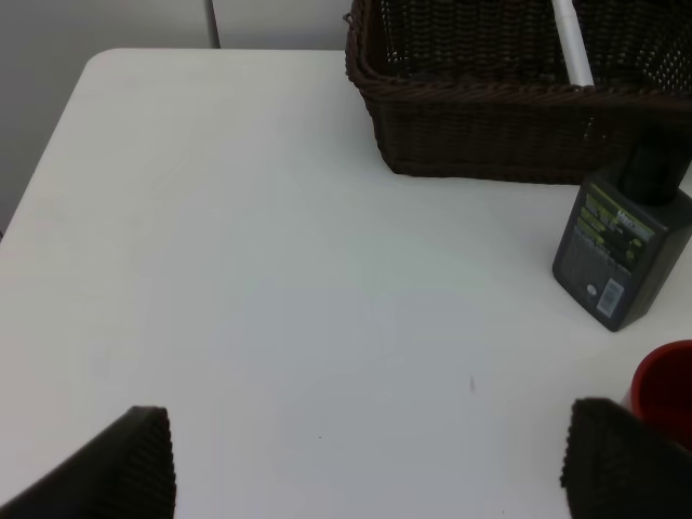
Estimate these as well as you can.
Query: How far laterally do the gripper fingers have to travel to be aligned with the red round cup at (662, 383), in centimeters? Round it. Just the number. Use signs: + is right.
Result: +17
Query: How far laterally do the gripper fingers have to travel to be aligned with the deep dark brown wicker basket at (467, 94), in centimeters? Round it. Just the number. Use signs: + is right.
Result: +8
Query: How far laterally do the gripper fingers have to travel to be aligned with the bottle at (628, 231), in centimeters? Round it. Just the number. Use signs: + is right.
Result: +16
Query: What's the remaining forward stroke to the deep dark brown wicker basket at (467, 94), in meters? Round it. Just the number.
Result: 0.37
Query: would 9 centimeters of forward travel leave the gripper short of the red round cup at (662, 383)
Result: yep
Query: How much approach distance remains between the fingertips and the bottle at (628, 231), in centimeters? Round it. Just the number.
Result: 27
